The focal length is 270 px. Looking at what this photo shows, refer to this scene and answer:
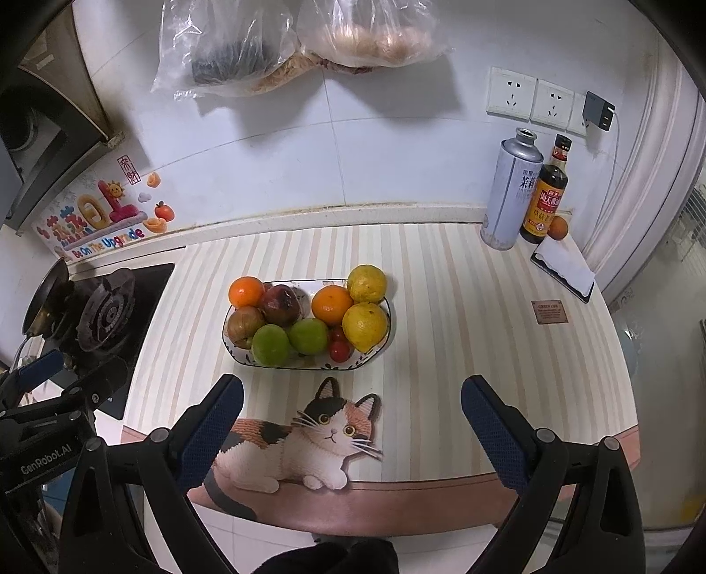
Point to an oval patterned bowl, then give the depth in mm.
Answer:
(375, 348), 384 mm

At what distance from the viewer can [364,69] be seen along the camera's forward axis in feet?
0.918

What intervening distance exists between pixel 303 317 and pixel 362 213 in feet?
0.815

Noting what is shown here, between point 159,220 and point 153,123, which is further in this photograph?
point 159,220

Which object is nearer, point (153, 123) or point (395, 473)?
point (395, 473)

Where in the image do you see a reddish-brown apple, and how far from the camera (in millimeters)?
(245, 326), 374 millimeters

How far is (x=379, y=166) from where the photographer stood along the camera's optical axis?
45.8cm

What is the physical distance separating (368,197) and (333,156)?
114 mm

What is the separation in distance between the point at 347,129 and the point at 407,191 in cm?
17.6

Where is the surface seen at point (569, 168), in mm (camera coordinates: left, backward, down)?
(-455, -381, -274)

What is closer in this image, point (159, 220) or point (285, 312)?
point (285, 312)

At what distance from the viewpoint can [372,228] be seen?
555 mm

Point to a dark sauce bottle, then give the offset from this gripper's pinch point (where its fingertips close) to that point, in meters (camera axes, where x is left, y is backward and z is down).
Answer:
[545,194], offset (-0.365, -0.263, -0.237)

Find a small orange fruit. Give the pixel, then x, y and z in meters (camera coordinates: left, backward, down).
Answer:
(559,227), at (-0.455, -0.455, -0.159)

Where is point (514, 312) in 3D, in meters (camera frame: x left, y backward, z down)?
(-0.281, -0.411, 0.020)

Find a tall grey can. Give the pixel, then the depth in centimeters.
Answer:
[512, 189], 37.7 centimeters

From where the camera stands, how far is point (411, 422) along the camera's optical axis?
0.341 m

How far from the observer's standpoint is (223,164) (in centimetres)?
44.4

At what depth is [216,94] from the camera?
318mm

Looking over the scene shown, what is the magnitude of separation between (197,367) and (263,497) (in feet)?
0.820

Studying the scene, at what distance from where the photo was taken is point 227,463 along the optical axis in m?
0.325

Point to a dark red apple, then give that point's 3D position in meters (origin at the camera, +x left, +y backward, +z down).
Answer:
(281, 304), at (0.104, -0.396, 0.006)

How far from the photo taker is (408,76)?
12.07 inches
